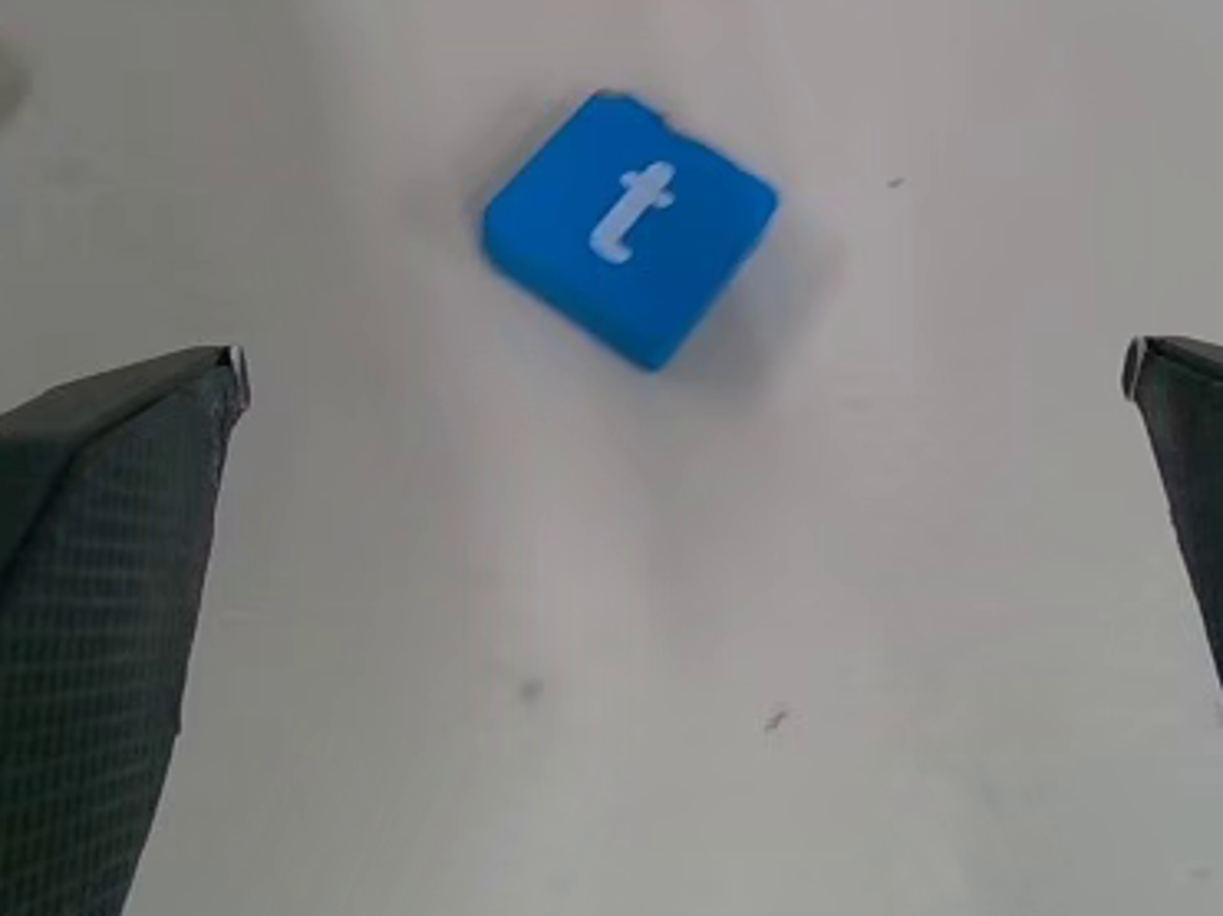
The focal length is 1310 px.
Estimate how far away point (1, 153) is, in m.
0.182
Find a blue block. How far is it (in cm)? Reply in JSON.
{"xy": [631, 222], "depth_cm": 17.7}
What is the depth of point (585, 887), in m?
0.143
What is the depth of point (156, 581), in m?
0.085
